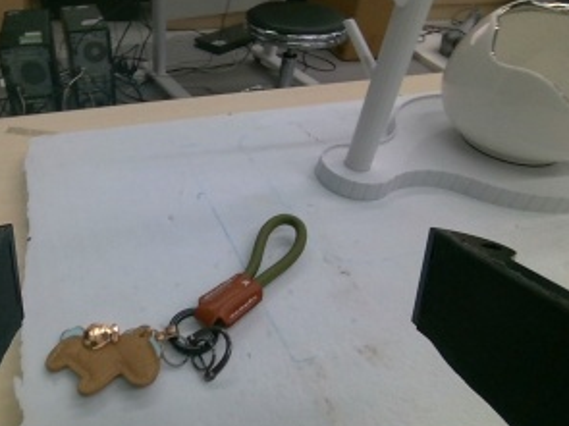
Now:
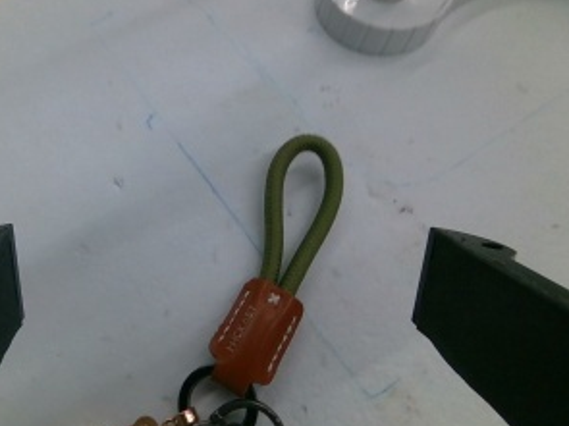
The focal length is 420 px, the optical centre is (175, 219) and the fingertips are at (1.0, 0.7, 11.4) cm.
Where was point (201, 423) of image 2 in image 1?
[180, 336]
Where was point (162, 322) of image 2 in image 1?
[173, 288]
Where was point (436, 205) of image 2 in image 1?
[365, 275]
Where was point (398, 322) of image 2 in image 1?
[324, 327]
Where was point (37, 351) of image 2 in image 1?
[92, 280]
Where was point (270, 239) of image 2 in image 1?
[253, 258]
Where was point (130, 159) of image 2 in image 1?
[181, 209]
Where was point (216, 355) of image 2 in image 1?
[201, 304]
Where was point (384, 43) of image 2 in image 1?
[350, 189]
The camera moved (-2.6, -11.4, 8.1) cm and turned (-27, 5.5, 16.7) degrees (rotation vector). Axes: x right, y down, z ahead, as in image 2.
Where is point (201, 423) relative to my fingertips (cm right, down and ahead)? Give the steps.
Same point in image 1: (180, 336)
Lens distortion: small
With the camera's turn undone = (180, 336) rotated by (27, -5.5, -16.7) degrees = (144, 136)
Disparity in y = 136 - 423 = -287 px
Pixels from centre = 136 - 219 = -83 px
Depth = (focal length * move down - pixels from centre * move ahead) / disparity = (420 * (-11.4) - (-83) * 8.1) / (-287) = (-4788 - (-672.3)) / (-287) = -4115.7 / (-287) = 14.3 cm
Right of the camera = (x - centre x) * depth / focal length = (201 - 175) * 14.3 / 420 = 0.9 cm
Down from the camera = (y - centre y) * depth / focal length = (423 - 219) * 14.3 / 420 = 6.9 cm
Offset = (right, down, depth) - fingertips = (0.9, 6.9, 14.3) - (1.0, 0.7, 11.4) = (-0.1, 6.2, 2.9) cm
Between the fingers? no
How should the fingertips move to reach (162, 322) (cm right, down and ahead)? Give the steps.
Same point in image 1: (173, 288)
Lens distortion: small
With the camera's turn undone = (173, 288) rotated by (27, -5.5, -16.7) degrees = (122, 92)
Disparity in y = 92 - 322 = -230 px
Pixels from centre = 92 - 219 = -127 px
Depth = (focal length * move down - pixels from centre * move ahead) / disparity = (420 * (-11.4) - (-127) * 8.1) / (-230) = (-4788 - (-1028.7)) / (-230) = -3759.3 / (-230) = 16.3 cm
Right of the camera = (x - centre x) * depth / focal length = (162 - 175) * 16.3 / 420 = -0.5 cm
Down from the camera = (y - centre y) * depth / focal length = (322 - 219) * 16.3 / 420 = 4.0 cm
Offset = (right, down, depth) - fingertips = (-0.5, 4.0, 16.3) - (1.0, 0.7, 11.4) = (-1.5, 3.3, 4.9) cm
Between the fingers? no
